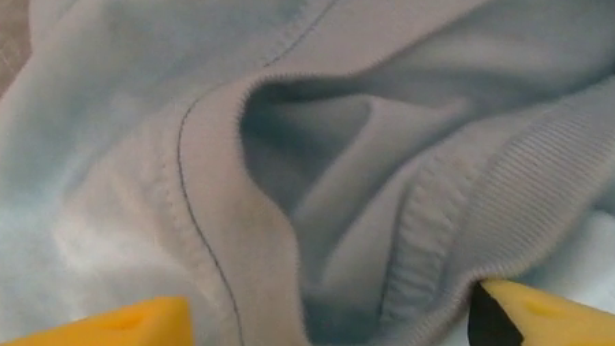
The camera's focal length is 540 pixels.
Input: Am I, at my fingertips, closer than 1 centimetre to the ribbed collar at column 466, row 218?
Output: nope
